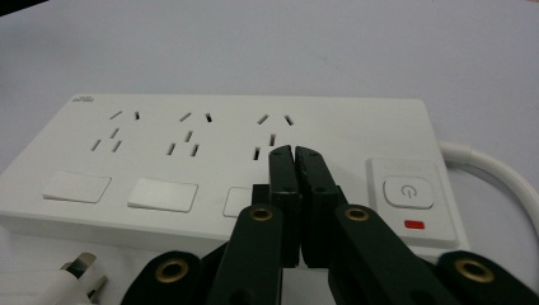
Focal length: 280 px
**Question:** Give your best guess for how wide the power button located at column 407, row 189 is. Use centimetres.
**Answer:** roughly 1.7 centimetres

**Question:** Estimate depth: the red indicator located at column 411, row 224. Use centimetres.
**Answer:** roughly 9.9 centimetres

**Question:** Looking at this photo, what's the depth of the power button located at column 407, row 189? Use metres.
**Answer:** roughly 0.109 metres

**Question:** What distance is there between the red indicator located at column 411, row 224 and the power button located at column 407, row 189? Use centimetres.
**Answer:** roughly 1.5 centimetres

